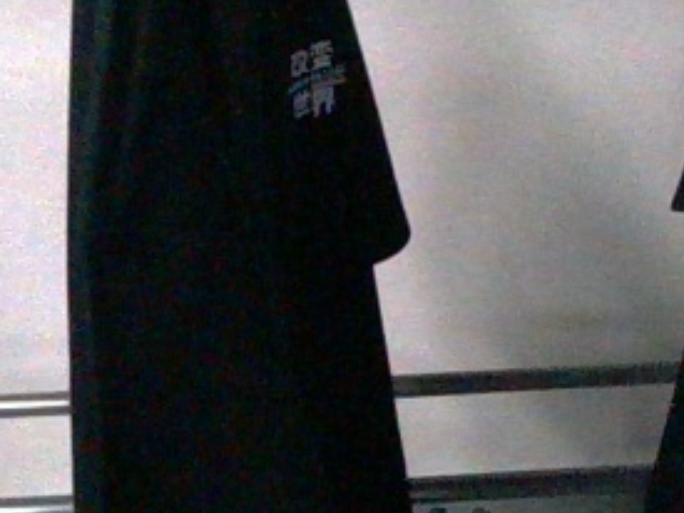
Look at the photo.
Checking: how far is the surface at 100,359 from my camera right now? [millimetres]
The surface at 100,359 sits about 284 millimetres away.
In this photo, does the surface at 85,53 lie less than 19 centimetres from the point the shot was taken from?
No.
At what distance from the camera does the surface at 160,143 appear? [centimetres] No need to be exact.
The depth is 28 centimetres.
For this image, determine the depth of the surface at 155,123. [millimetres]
That's 281 millimetres.
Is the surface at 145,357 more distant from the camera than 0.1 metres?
Yes.
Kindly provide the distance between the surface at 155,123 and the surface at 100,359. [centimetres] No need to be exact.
Somewhere around 7 centimetres.
